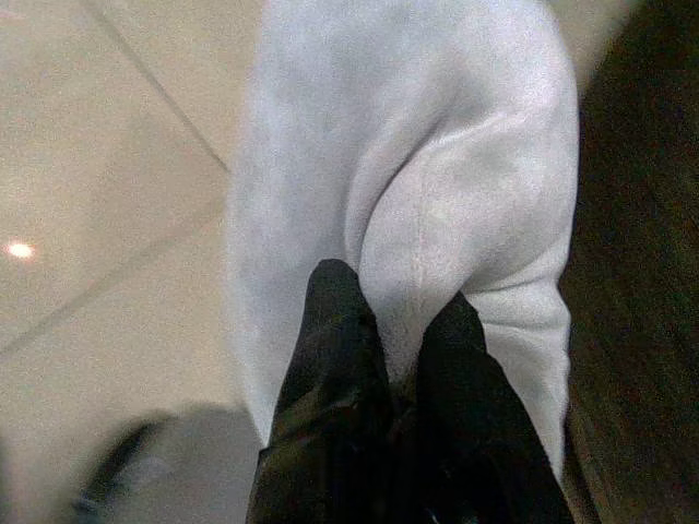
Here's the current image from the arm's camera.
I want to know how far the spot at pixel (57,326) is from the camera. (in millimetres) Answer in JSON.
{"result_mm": 482}

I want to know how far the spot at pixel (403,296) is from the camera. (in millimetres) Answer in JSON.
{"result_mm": 70}

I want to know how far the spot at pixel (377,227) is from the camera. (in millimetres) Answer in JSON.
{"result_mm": 79}

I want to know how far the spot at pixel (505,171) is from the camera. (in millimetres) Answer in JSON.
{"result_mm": 86}

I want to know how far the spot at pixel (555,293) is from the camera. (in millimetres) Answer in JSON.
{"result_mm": 110}

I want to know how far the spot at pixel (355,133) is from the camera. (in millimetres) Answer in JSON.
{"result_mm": 98}

